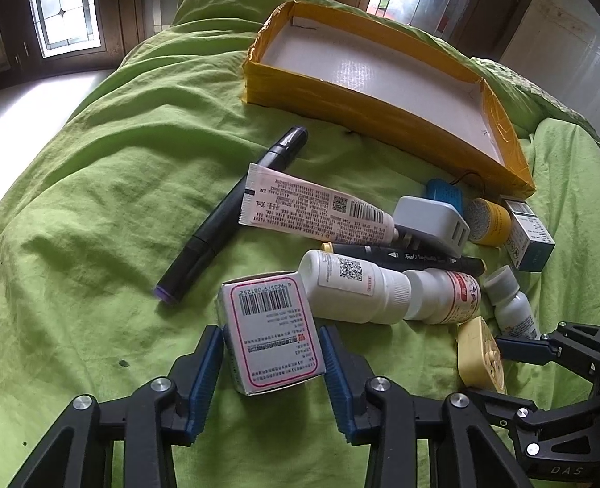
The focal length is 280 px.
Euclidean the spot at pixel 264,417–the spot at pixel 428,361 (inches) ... 3.7
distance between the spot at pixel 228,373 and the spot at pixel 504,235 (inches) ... 9.4
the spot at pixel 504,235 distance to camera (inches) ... 7.6
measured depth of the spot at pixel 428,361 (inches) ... 5.3
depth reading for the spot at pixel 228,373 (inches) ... 4.4
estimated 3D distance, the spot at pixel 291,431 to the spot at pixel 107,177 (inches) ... 6.7
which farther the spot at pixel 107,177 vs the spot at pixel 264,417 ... spot at pixel 107,177
